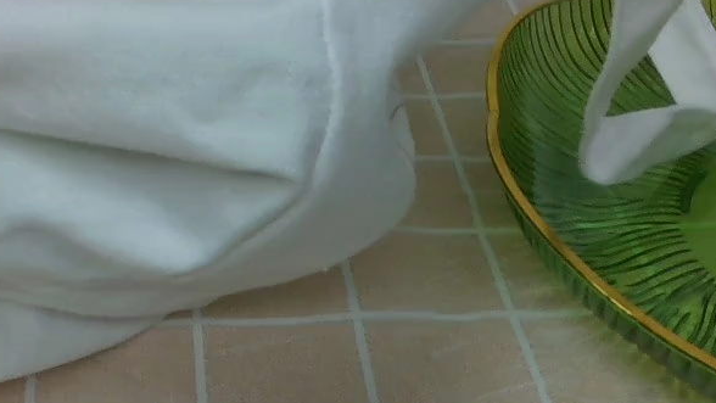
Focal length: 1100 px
### Given 50 centimeters, is the bag at pixel [73, 111] nearer the camera than that? Write 1 for yes and 0 for no.
1

### How far back from the lens is pixel [354, 314]? Answer in cm. Leave out the unit.
32.8

### Tell me if pixel [390, 319] is farther away than pixel [116, 217]. Write 1 for yes and 0 for no.
1

### Work out whether pixel [219, 309] or pixel [96, 52] is the more distant one.
pixel [219, 309]

